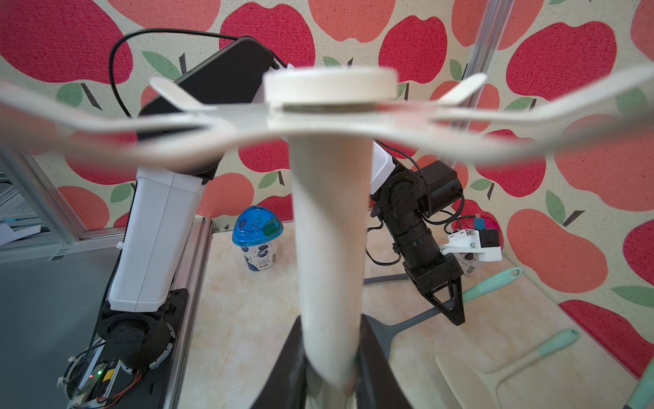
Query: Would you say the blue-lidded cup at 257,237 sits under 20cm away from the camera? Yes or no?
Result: no
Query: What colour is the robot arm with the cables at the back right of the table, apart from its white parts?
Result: It is black.
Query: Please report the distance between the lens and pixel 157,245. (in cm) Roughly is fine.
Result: 26
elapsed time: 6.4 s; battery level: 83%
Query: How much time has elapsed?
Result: The elapsed time is 6.4 s.
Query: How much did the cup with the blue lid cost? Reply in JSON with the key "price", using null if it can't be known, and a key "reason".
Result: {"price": null, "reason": "The photo does not show what the cup cost."}
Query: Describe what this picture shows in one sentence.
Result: A gripper holds a white upright object over a pale tabletop with kitchen utensils, a small cup and robot arms, in front of apple-patterned walls.
